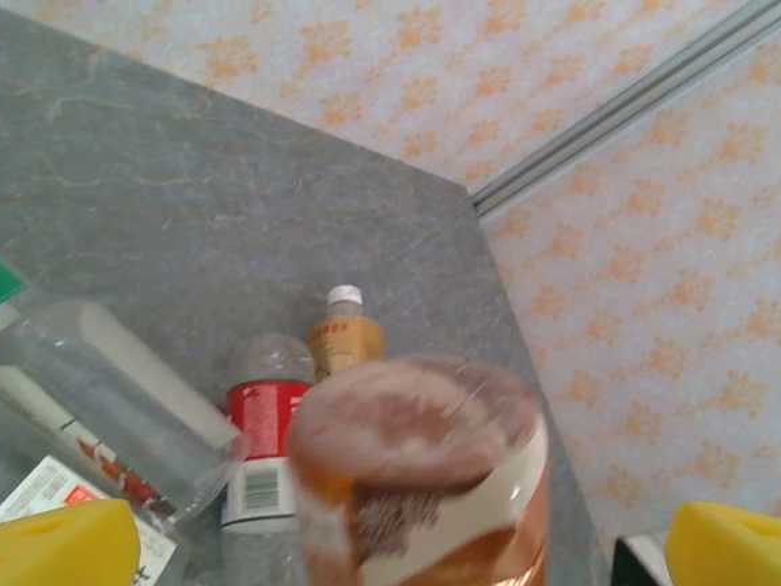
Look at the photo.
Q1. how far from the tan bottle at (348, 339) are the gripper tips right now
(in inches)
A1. 13.2 in

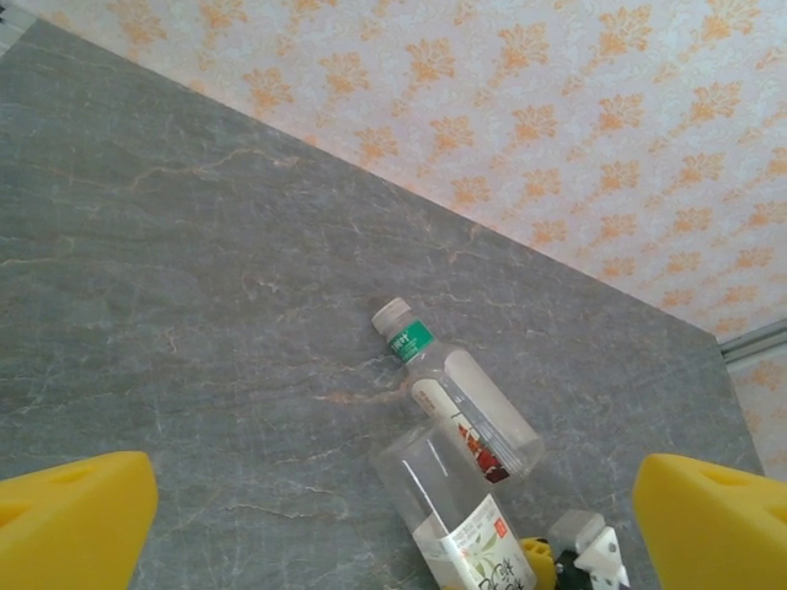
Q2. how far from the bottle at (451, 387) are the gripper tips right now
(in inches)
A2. 14.3 in

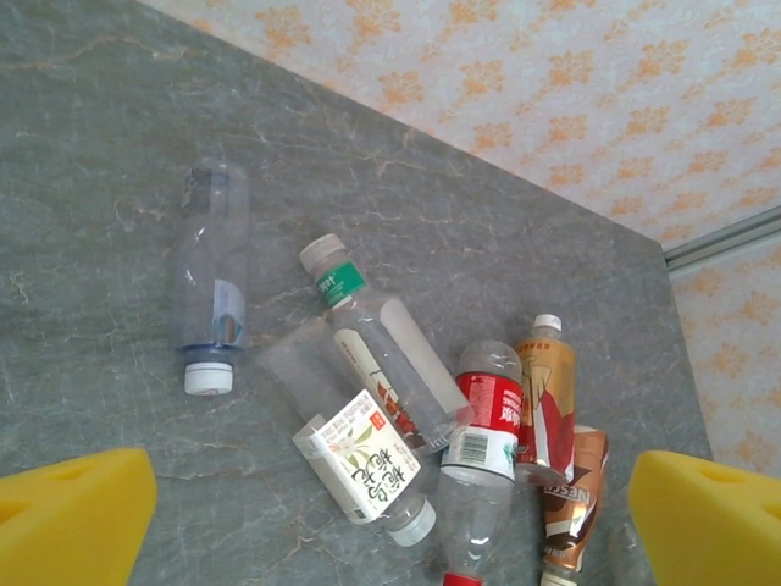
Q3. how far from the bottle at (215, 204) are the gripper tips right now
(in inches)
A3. 12.5 in

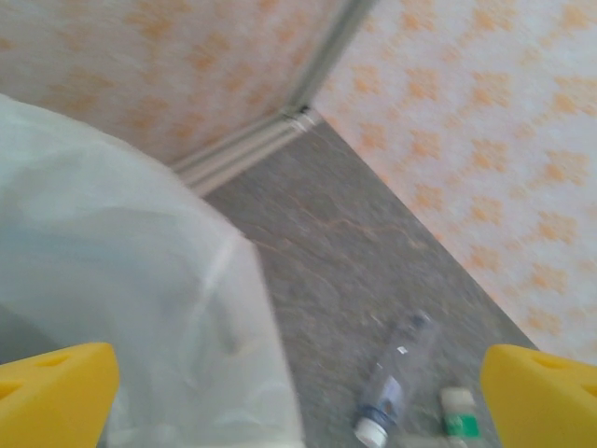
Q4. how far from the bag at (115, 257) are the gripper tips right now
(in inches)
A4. 5.4 in

